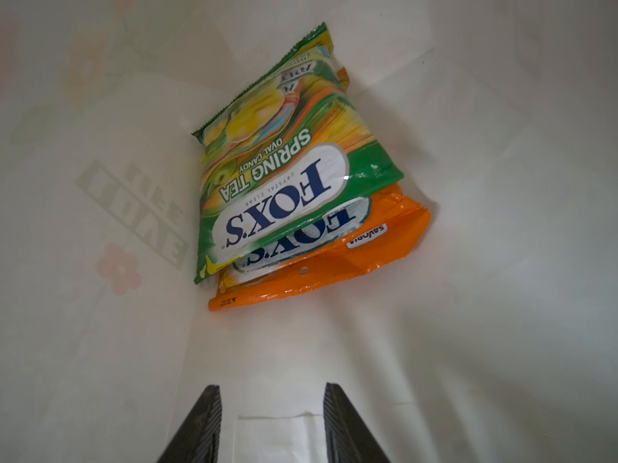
Of point <342, 94> and point <393, 369>, which sits deeper in the scene?
[A] point <393, 369>
[B] point <342, 94>

[B]

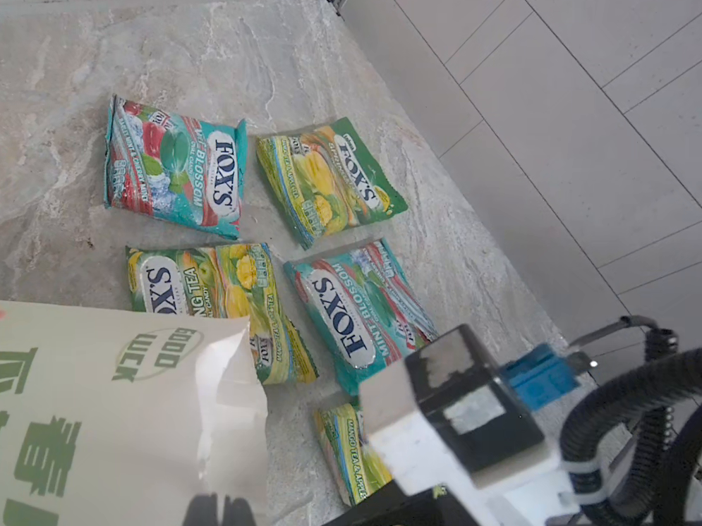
Of point <422, 126> and point <43, 475>, which sits deeper in the scene?
[A] point <43, 475>
[B] point <422, 126>

[B]

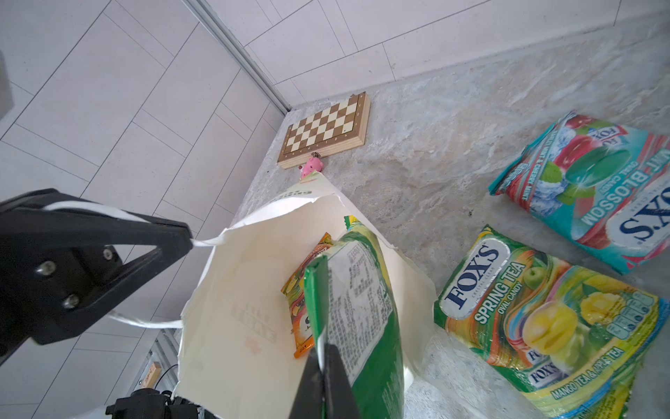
Of point <103, 66> and point <534, 52>, which sits deeper in the scene?
[A] point <534, 52>
[B] point <103, 66>

[B]

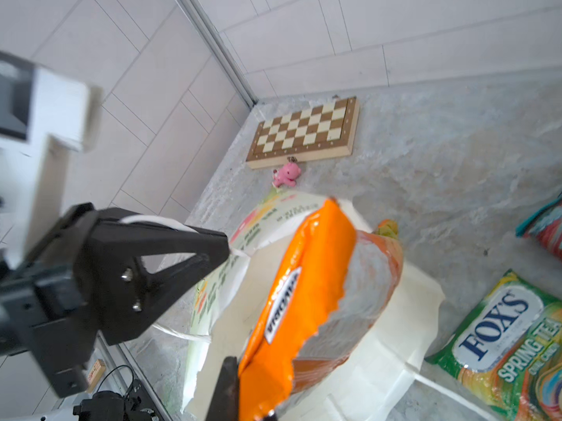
Of point <520, 189> and point <39, 335>, which sits deeper in the scene?
[A] point <520, 189>
[B] point <39, 335>

[A]

